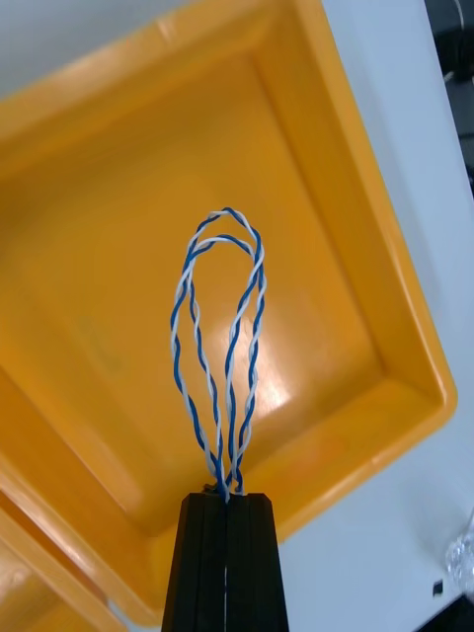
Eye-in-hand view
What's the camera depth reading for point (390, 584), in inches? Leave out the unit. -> 17.8
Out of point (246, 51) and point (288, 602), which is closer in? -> point (246, 51)
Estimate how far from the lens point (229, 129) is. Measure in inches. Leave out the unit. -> 11.2
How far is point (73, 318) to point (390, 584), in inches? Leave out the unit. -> 18.4
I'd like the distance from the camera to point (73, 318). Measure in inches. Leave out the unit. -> 11.1
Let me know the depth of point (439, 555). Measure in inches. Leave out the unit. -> 18.4
